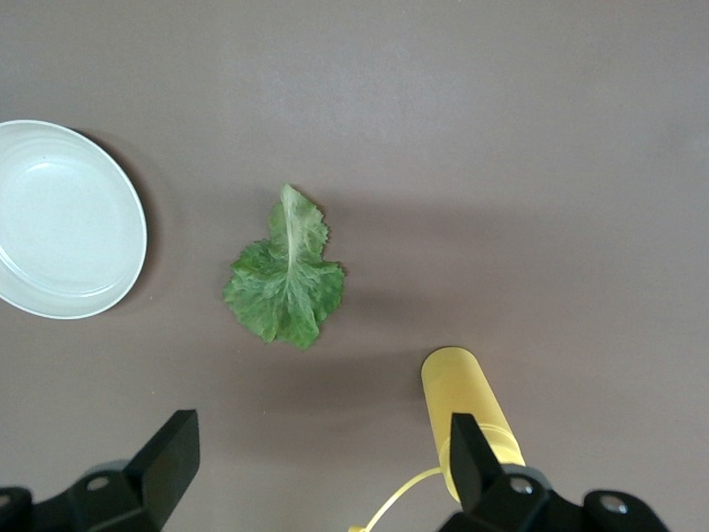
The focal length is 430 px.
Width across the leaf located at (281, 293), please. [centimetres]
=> 11.2 cm
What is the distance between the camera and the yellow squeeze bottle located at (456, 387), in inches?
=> 15.4 in, roughly.
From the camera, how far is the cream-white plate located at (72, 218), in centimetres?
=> Roughly 44.0 cm.
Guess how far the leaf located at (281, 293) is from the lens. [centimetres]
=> 44.4 cm from the camera.
